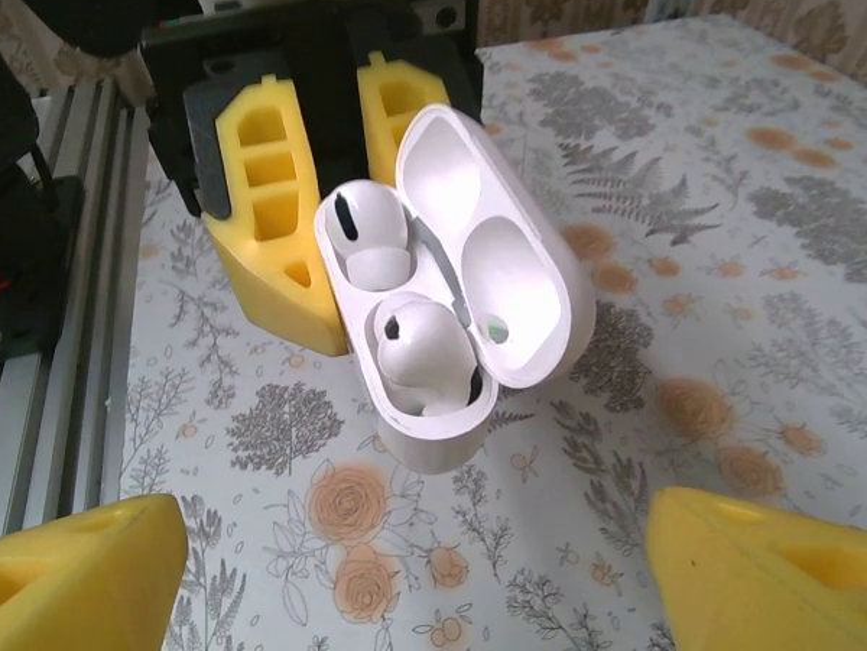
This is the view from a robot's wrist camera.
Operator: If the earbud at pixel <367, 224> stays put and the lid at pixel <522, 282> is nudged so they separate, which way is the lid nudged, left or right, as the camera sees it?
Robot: Right
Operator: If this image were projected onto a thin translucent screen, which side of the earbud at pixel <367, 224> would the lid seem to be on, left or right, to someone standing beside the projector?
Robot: Right
